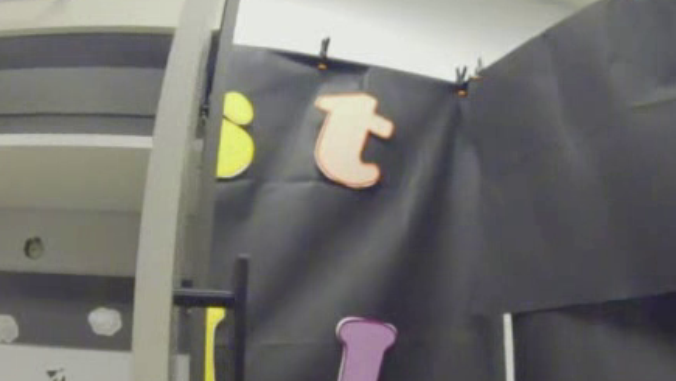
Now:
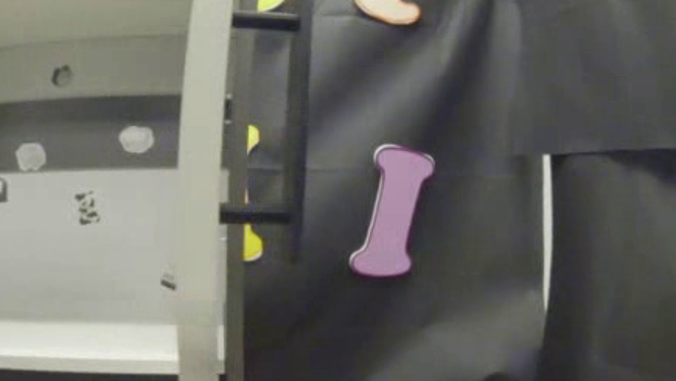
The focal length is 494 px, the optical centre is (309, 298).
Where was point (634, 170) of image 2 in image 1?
[593, 324]
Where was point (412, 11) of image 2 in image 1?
[373, 172]
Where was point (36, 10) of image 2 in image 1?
[9, 182]
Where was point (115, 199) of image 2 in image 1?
[85, 379]
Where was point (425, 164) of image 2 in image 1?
[387, 333]
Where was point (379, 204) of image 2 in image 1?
[343, 375]
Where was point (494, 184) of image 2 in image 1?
[456, 345]
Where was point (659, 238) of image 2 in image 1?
out of view
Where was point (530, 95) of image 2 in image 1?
[488, 250]
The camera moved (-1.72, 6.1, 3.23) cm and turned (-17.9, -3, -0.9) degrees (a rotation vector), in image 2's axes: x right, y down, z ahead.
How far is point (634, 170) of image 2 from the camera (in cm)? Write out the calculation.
Match in image 1: (593, 324)
Lens distortion: too large to triangulate
Depth by eye ≈ 65.9 cm
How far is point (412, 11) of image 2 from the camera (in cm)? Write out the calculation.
Match in image 1: (373, 172)
Lens distortion: too large to triangulate
Depth by eye ≈ 83.6 cm
